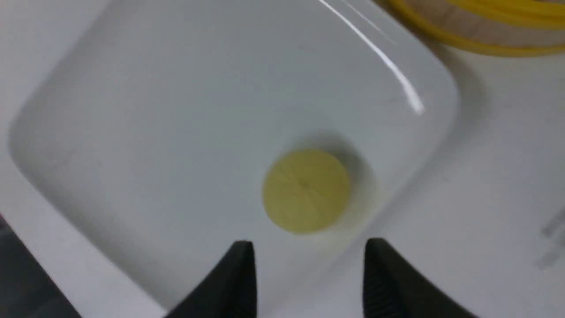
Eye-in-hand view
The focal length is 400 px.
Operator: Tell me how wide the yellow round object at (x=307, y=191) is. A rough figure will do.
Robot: 57 millimeters
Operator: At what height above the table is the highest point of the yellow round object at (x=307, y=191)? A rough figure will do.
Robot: 44 millimeters
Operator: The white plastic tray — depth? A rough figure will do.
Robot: 297 millimeters
